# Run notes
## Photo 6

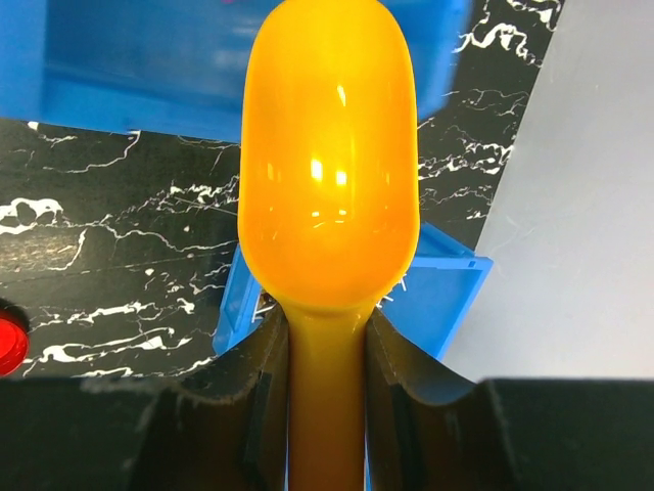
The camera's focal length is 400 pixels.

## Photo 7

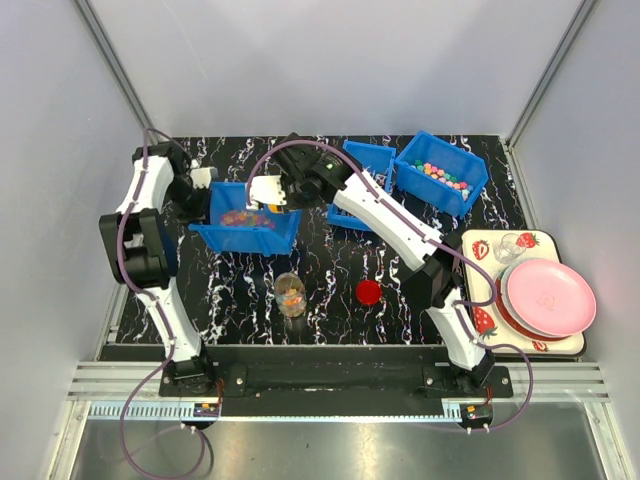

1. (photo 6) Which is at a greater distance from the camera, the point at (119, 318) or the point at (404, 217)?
the point at (119, 318)
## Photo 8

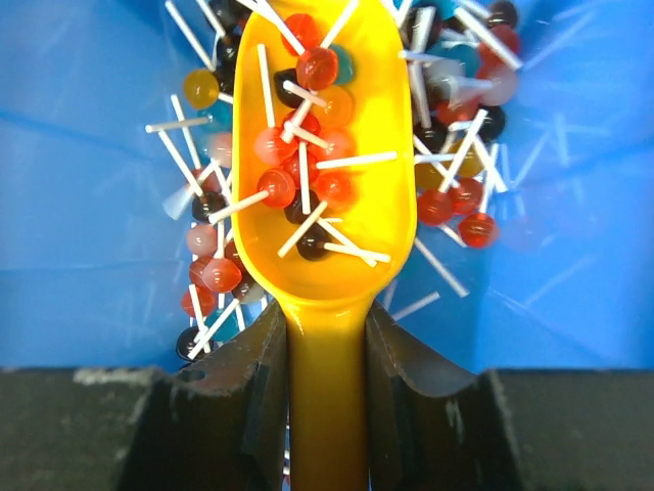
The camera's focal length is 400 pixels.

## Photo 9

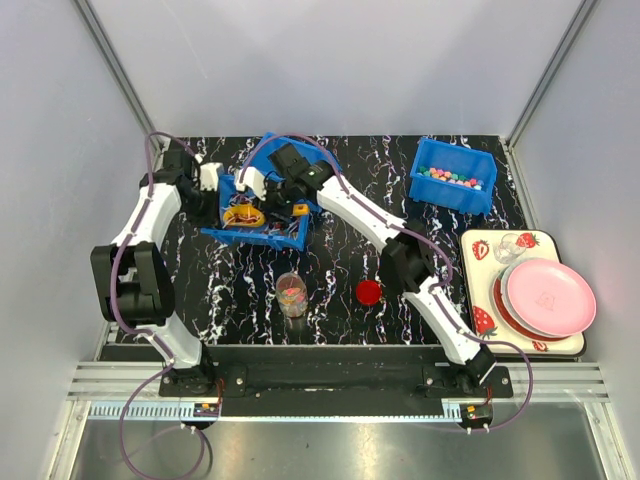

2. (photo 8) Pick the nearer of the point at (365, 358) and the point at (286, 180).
the point at (365, 358)
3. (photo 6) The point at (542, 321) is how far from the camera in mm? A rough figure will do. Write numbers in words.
five hundred twenty-two millimetres
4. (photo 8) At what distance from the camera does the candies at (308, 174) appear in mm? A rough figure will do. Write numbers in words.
one hundred forty millimetres
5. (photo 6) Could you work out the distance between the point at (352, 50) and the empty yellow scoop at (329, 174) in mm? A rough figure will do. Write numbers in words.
thirty-five millimetres
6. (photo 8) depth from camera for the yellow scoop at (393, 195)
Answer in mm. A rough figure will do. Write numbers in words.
one hundred thirty-six millimetres
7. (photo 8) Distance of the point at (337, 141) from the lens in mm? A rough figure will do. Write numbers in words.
one hundred forty-three millimetres
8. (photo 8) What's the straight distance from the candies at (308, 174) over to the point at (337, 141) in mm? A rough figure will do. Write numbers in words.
sixteen millimetres
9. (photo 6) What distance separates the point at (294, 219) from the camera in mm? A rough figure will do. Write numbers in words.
one hundred ten millimetres
